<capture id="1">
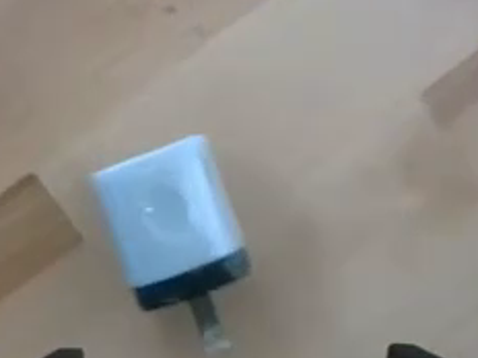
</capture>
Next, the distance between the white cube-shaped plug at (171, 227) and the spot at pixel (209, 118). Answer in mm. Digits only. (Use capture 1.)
40
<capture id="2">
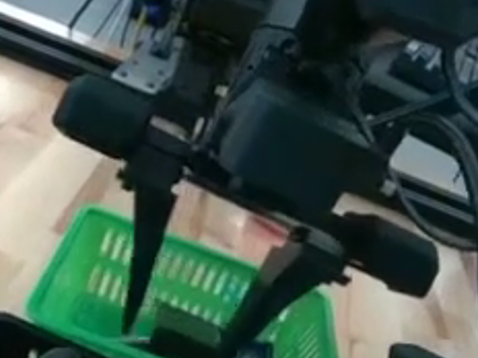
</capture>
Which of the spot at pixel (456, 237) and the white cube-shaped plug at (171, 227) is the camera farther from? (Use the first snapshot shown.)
spot at pixel (456, 237)
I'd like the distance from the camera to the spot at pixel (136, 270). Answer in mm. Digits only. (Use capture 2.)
306
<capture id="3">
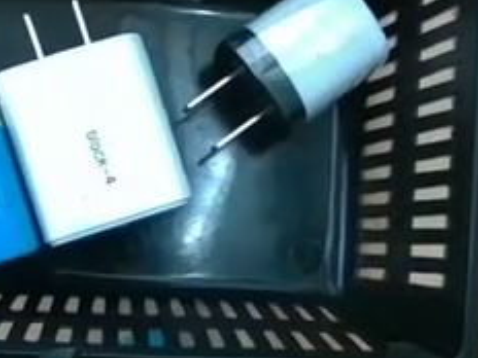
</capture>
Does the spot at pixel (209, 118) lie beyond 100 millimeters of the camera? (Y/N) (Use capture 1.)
Y
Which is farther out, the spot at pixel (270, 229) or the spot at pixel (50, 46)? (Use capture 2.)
spot at pixel (50, 46)
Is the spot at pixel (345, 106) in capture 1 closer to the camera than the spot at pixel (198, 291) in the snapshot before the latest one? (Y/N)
Y
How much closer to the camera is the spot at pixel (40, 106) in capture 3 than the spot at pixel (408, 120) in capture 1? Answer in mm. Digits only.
28
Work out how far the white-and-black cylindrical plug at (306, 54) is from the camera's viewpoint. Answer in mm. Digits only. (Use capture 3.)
169
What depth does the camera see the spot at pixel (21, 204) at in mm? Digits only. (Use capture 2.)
453
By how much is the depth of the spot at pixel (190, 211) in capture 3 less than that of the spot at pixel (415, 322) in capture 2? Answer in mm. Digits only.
334
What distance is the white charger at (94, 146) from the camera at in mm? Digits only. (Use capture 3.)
159
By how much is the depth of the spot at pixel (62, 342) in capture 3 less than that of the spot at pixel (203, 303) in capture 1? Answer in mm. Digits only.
39
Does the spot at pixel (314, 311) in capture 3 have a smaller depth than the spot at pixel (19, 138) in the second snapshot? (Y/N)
Y
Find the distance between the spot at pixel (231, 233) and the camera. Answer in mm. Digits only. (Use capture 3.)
190
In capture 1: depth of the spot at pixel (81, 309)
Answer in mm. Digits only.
169
